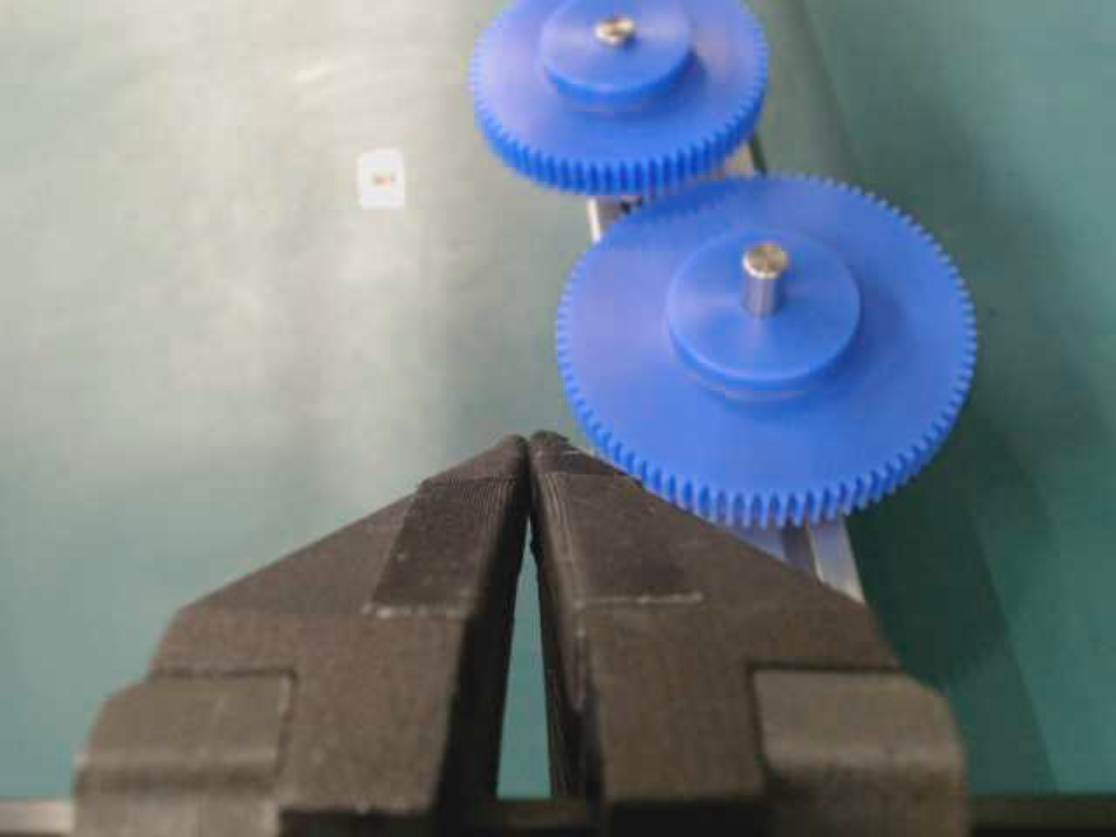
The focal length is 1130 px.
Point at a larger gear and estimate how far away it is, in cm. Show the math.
Location: (796, 414)
Endpoints: (562, 370), (974, 334)
Size in pixels = sqrt((974 - 562)^2 + (370 - 334)^2) = 414 px
Actual size: about 11.8 cm
Distance = focal length * actual size / size in pixels = 1130 * 11.8 / 414 = 32.2 cm
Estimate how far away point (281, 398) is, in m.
0.40
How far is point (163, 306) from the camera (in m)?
0.43
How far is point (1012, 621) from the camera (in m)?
0.33
